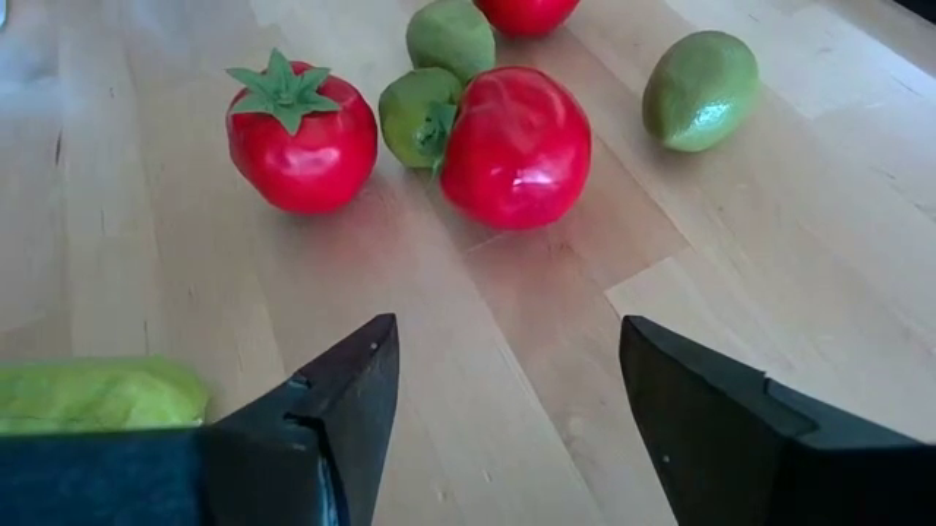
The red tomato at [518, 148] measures 0.06 m across.
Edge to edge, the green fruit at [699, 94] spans 0.05 m.
